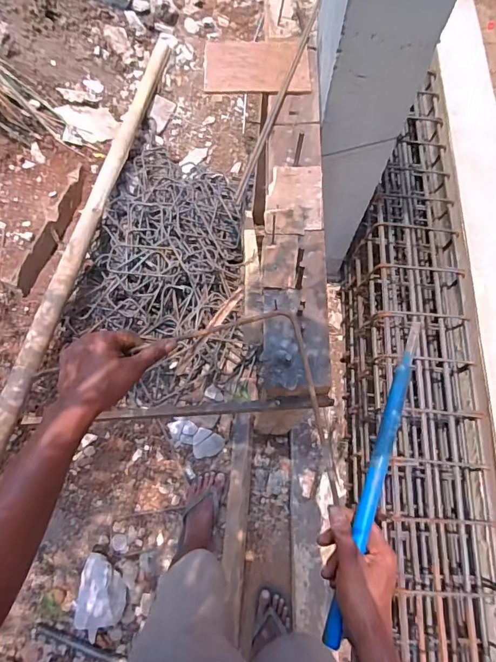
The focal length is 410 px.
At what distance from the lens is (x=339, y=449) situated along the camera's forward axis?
1389mm

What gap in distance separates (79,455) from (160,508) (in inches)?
12.75

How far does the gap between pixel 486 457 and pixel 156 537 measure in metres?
1.014

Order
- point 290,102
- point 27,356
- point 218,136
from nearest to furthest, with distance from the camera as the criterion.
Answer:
point 290,102 < point 27,356 < point 218,136

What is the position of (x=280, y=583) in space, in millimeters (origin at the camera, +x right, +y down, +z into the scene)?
(106, 819, 1327)

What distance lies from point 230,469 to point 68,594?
1.989 feet

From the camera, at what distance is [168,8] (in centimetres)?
227.1

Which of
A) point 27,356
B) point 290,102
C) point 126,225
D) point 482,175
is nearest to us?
point 290,102

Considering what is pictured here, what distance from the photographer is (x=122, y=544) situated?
4.314 feet

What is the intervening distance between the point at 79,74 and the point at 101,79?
104mm

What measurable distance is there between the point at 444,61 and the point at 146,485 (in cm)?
193.6

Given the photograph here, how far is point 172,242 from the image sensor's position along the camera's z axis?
5.092 ft

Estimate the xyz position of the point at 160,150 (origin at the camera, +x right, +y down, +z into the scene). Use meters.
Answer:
(-0.402, -0.824, 1.871)

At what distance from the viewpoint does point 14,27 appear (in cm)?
178.1

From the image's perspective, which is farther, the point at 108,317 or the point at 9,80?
the point at 9,80

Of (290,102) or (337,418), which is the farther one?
(337,418)

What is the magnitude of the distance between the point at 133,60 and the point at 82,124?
59.1 cm

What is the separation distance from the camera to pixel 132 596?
1261 millimetres

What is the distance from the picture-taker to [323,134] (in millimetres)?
965

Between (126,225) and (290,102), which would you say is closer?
(290,102)

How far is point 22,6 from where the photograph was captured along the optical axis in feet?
6.006

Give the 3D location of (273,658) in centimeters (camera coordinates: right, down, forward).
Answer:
(4.7, 60.1, 75.1)

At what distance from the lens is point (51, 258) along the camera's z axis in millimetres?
1568
